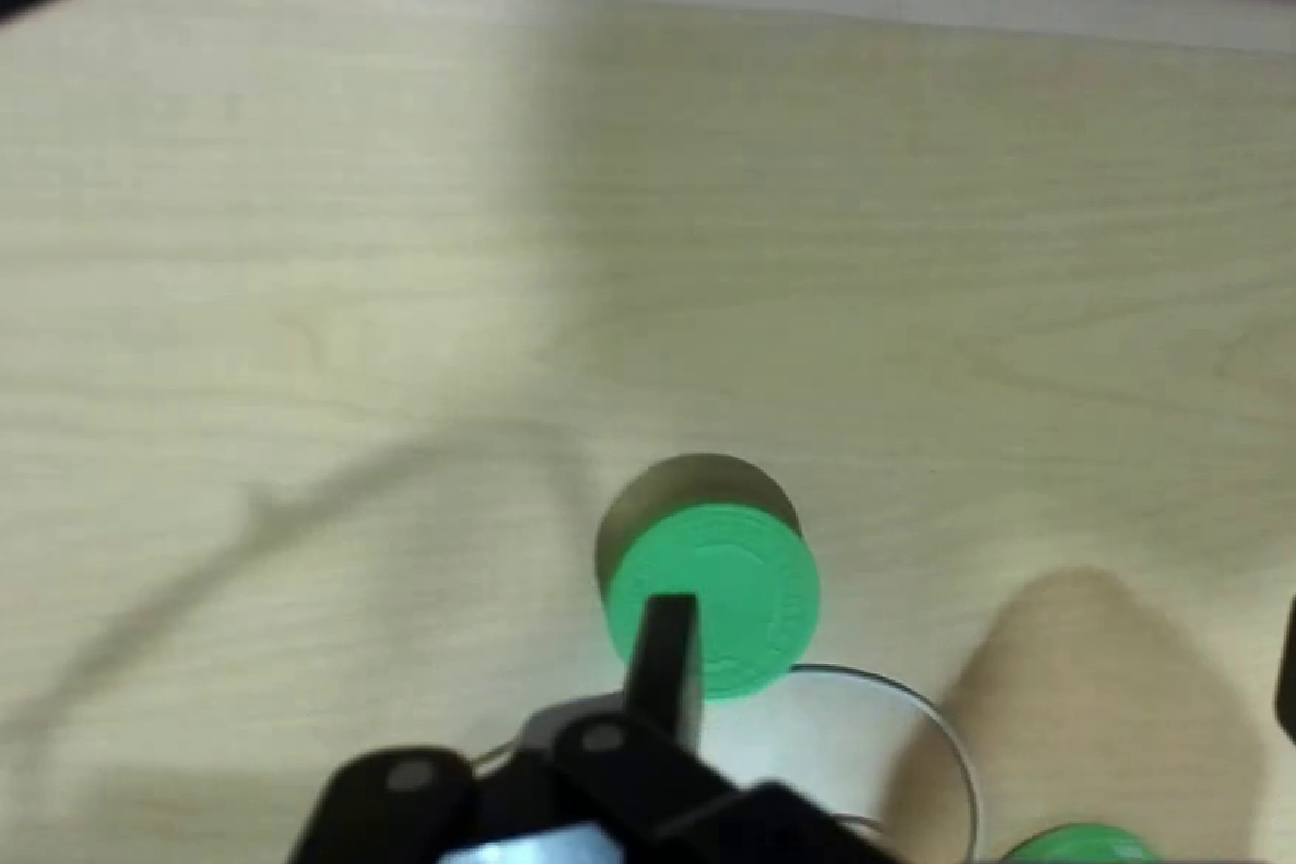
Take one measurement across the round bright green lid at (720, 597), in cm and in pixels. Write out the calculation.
Real span ≈ 6.6 cm
Opposite edges: (626, 551), (809, 640)
Span in the image = √((809 - 626)² + (640 - 551)²) = 203 px
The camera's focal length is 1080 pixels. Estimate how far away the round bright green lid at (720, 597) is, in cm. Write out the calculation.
Distance = focal length × real span / span in the image = 1080 × 6.6 / 203 = 35.1 cm
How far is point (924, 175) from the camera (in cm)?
34.7
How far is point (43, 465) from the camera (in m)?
0.311
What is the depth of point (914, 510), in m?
0.378
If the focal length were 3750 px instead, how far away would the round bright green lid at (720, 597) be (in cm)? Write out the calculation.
Distance = focal length × real span / span in the image = 3750 × 6.6 / 203 = 121.9 cm
